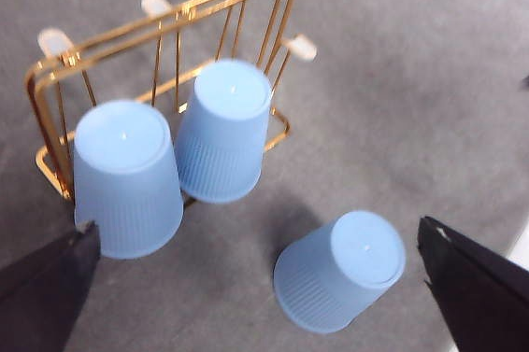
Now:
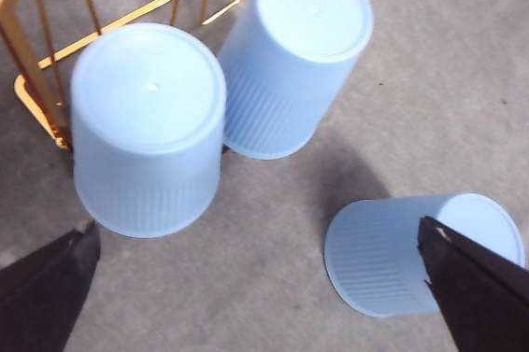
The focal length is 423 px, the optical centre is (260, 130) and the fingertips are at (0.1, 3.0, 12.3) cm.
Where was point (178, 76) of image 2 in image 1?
[140, 128]
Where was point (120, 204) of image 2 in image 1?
[104, 225]
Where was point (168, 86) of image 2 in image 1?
[134, 133]
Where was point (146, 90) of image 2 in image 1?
[119, 136]
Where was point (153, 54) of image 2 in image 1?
[126, 117]
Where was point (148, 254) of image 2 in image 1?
[128, 281]
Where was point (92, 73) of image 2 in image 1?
[87, 127]
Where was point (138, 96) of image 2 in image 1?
[114, 139]
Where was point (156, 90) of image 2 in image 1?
[126, 136]
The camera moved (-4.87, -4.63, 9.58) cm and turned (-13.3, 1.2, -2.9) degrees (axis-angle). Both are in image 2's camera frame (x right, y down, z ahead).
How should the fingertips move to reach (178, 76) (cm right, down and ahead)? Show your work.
In image 1: (140, 128)
Lens distortion: small
Corrected for the turn = (140, 128) rotated by (13.3, -1.2, 2.9) degrees = (129, 21)
Disparity in y = 21 − 76 = -55 px
Pixels from centre = 21 − 130 = -109 px
Depth = (focal length × move down − pixels from centre × move ahead) ÷ disparity = (423 × (-4.63) − (-109) × 9.58) ÷ (-55) = (-1958.49 − (-1044.22)) ÷ (-55) = -914.27 ÷ (-55) = 16.6 cm
Right of the camera = (x − centre x) × depth ÷ focal length = (178 − 260) × 16.6 ÷ 423 = -3.2 cm
Down from the camera = (y − centre y) × depth ÷ focal length = (76 − 130) × 16.6 ÷ 423 = -2.1 cm
From the fingertips = (right, down, depth) − fingertips = (-3.2, -2.1, 16.6) − (0.1, 3.0, 12.3) = (-3.3, -5.1, 4.3) cm
Would the fingertips close on that exact spot? no
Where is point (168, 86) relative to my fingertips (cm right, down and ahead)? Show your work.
In image 1: (134, 133)
Lens distortion: small
Corrected for the turn = (134, 133) rotated by (13.3, -1.2, 2.9) degrees = (123, 26)
Disparity in y = 26 − 86 = -60 px
Pixels from centre = 26 − 130 = -104 px
Depth = (focal length × move down − pixels from centre × move ahead) ÷ disparity = (423 × (-4.63) − (-104) × 9.58) ÷ (-60) = (-1958.49 − (-996.32)) ÷ (-60) = -962.17 ÷ (-60) = 16.0 cm
Right of the camera = (x − centre x) × depth ÷ focal length = (168 − 260) × 16.0 ÷ 423 = -3.5 cm
Down from the camera = (y − centre y) × depth ÷ focal length = (86 − 130) × 16.0 ÷ 423 = -1.7 cm
From the fingertips = (right, down, depth) − fingertips = (-3.5, -1.7, 16.0) − (0.1, 3.0, 12.3) = (-3.6, -4.7, 3.7) cm
Would the fingertips close on that exact spot? no
